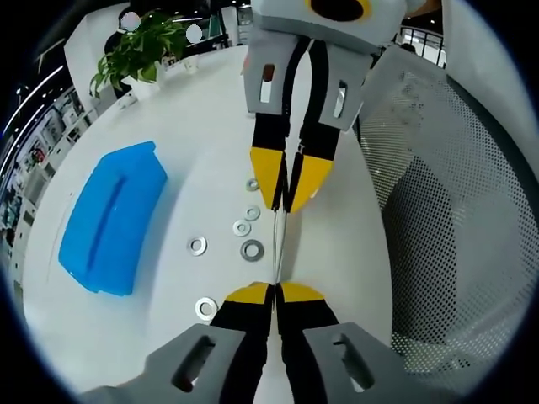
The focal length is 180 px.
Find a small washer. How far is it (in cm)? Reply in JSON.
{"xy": [249, 243], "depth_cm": 14.5}
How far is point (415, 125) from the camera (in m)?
0.16
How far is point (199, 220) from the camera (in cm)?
16.0
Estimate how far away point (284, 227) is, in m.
0.15
